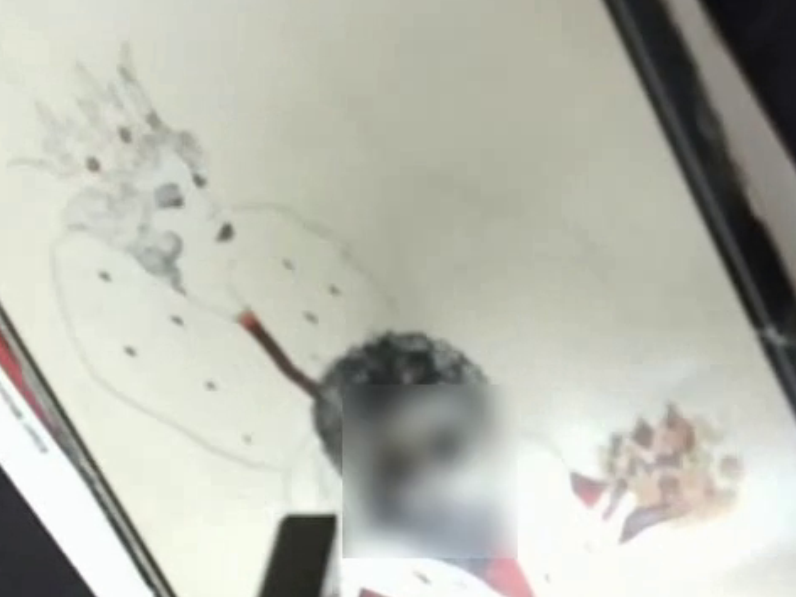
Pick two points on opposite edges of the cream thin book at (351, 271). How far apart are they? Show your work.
Physical span ≈ 11.0 cm
Opposite edges: (58, 406), (697, 113)
Apparent span = √((697 − 58)² + (406 − 113)²) = 703 px
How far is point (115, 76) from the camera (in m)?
0.184
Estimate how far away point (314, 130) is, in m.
0.180
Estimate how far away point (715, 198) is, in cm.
17.3
